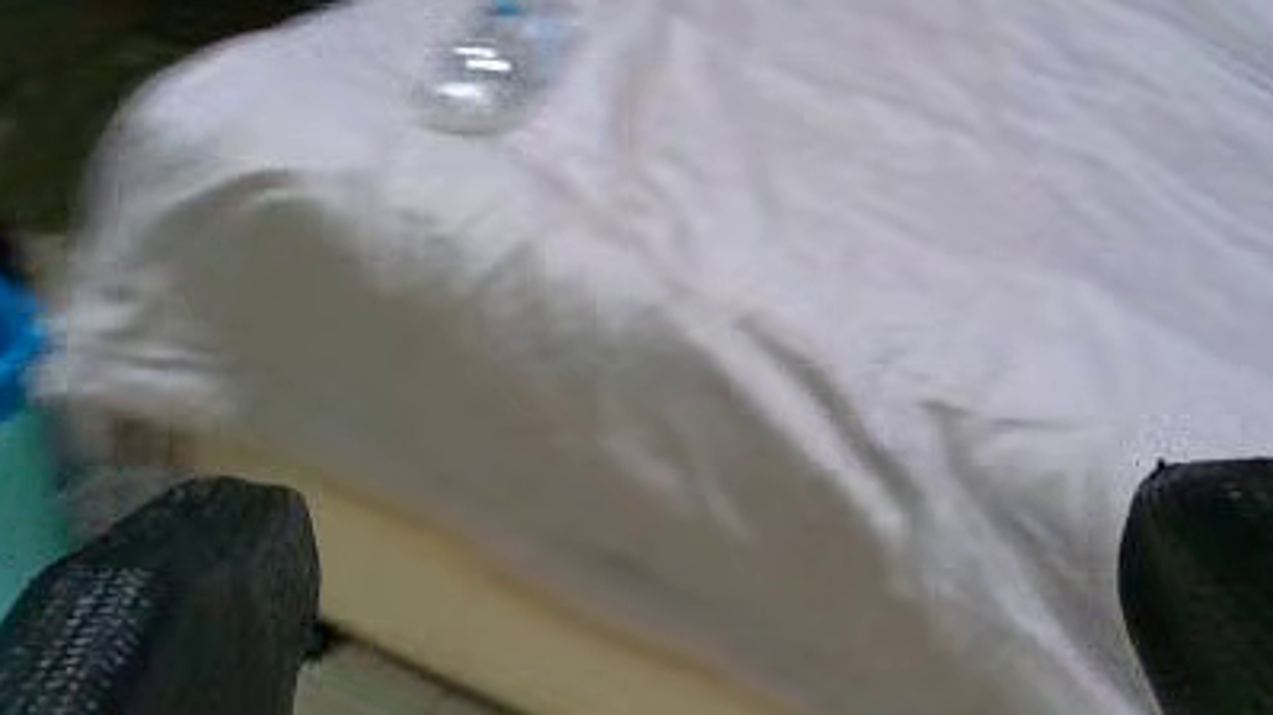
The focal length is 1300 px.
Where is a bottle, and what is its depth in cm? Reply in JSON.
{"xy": [483, 81], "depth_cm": 78.4}
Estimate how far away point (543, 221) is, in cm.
70.0
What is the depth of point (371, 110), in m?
0.78
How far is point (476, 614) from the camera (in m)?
0.83
